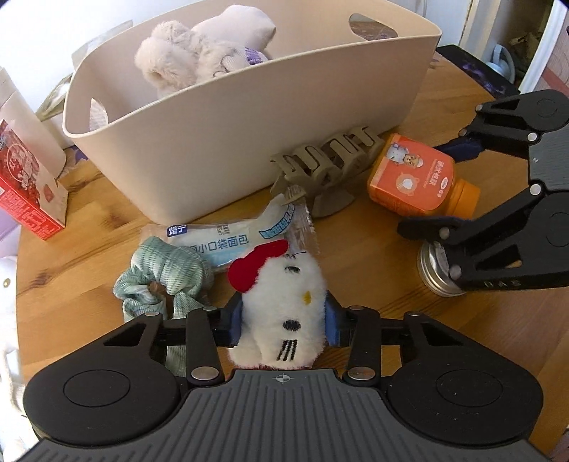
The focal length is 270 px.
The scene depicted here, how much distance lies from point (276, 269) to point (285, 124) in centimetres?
9.5

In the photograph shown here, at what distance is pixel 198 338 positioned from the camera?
0.080 metres

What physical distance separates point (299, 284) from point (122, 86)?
0.271m

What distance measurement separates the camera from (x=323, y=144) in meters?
0.200

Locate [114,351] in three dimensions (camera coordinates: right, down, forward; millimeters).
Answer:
(-52, 34, 61)

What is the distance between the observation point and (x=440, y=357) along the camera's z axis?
6.0 centimetres

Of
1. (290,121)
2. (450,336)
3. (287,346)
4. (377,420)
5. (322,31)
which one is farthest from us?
(322,31)

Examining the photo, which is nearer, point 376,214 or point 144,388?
point 144,388

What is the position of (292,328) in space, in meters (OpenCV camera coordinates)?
(0.002, 0.042, 0.117)

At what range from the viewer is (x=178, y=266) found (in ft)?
0.524

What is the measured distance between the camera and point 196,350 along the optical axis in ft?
0.238

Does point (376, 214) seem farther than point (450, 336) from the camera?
Yes

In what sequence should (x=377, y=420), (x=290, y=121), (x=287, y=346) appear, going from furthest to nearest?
1. (x=290, y=121)
2. (x=287, y=346)
3. (x=377, y=420)

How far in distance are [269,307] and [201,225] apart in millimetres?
108

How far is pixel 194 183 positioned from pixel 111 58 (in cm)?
18.7

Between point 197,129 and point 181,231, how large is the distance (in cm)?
9.3

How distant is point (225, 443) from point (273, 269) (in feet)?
0.299

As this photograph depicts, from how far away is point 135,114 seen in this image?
0.097 metres

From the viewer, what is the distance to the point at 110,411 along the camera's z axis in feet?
0.129

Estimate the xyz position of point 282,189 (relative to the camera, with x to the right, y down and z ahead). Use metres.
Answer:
(-0.004, -0.035, 0.194)

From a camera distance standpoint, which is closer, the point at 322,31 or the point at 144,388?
the point at 144,388

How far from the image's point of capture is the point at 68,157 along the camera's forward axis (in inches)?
9.53

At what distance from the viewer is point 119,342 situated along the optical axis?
0.072m
